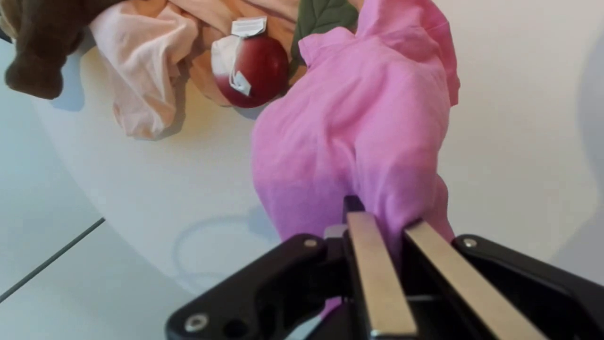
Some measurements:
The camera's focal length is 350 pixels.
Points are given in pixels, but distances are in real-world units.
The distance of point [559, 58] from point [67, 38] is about fifty-three centimetres.
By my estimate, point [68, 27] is thirty-six centimetres from the camera.
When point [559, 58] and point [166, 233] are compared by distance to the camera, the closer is point [559, 58].
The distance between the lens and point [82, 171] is forty-seven centimetres.
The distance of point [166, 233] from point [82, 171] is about fourteen centimetres.
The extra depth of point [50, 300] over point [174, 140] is fifteen centimetres.
